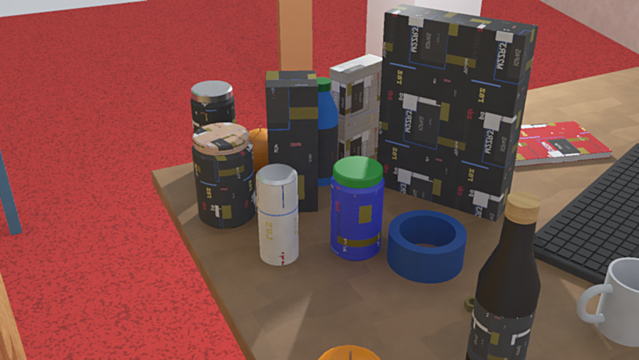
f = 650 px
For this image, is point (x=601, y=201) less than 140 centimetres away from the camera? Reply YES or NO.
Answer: YES
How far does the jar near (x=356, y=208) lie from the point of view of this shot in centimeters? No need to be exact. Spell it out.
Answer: Eighty-five centimetres
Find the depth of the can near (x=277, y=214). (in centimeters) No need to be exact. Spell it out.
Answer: Eighty-four centimetres
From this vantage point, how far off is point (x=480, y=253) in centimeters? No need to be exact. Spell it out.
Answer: Ninety-one centimetres
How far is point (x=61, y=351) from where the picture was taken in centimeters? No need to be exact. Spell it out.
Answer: One hundred eighty-seven centimetres
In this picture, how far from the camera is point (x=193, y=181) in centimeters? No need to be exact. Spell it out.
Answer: One hundred nine centimetres
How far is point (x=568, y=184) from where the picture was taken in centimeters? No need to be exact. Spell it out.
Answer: One hundred eight centimetres
